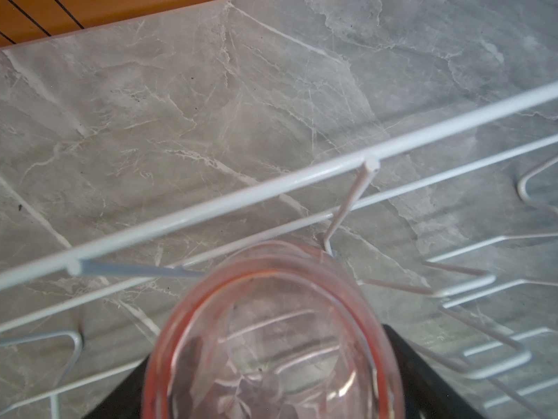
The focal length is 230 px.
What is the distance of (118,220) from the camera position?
0.19m

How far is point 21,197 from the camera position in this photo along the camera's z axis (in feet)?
0.64

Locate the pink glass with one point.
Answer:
(271, 345)

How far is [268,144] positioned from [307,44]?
9.1 centimetres

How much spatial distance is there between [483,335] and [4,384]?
33.6 centimetres

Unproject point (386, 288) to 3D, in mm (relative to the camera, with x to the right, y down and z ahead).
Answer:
(75, 52, 164)

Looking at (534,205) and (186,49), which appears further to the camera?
(186,49)

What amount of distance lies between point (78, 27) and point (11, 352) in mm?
279

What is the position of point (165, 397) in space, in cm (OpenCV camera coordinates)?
(-2.7, 4.2, 5.8)

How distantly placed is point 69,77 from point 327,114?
0.23 metres

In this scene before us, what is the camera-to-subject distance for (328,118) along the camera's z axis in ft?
0.61

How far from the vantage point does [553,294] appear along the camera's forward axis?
157 millimetres

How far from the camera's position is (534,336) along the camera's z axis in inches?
6.06

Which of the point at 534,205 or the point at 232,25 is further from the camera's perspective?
the point at 232,25

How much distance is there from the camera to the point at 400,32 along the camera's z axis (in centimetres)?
19.5

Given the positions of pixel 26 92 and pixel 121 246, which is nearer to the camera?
pixel 121 246

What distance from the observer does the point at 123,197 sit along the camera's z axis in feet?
0.62

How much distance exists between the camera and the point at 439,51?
190 millimetres
